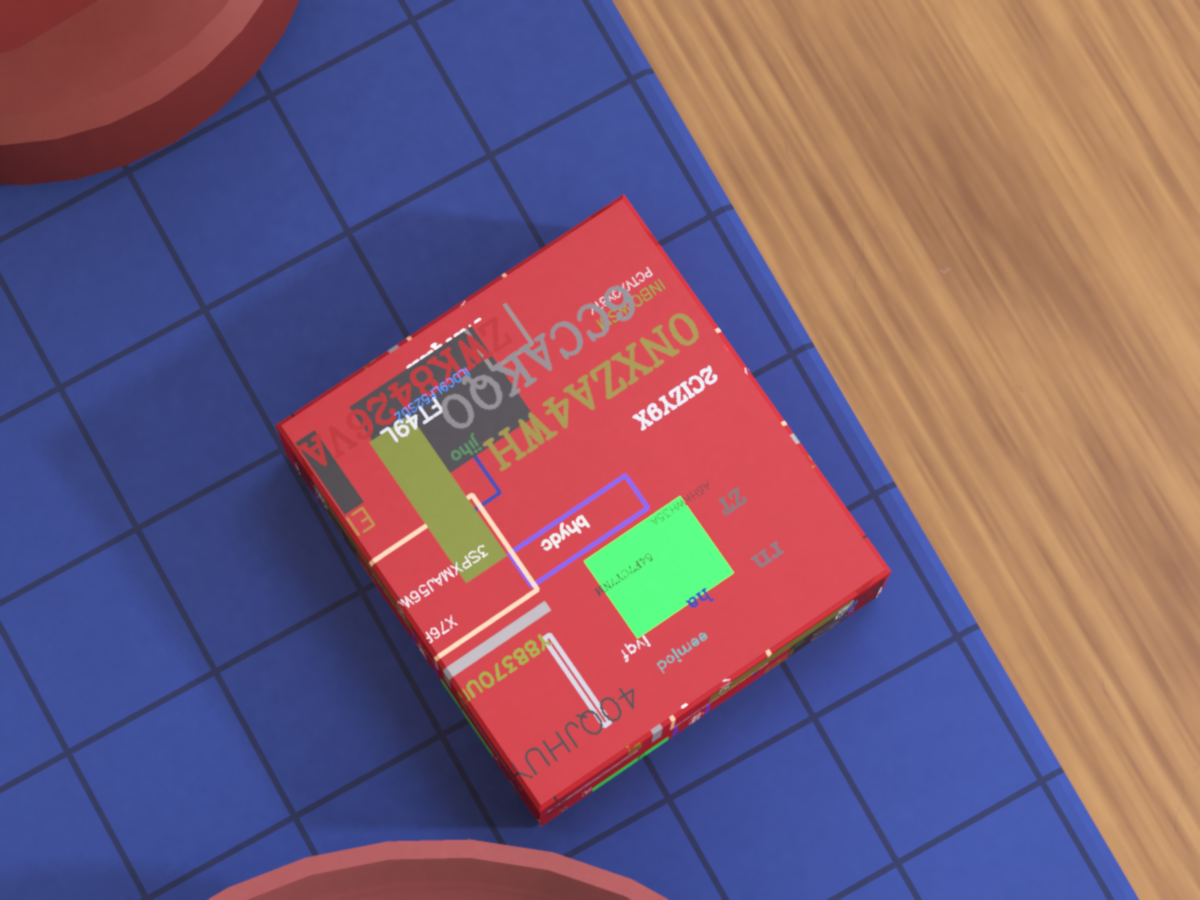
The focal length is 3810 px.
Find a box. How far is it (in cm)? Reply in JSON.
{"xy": [583, 508], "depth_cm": 65.3}
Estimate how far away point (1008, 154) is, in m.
1.396
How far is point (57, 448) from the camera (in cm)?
68.3
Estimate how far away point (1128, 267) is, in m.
1.389
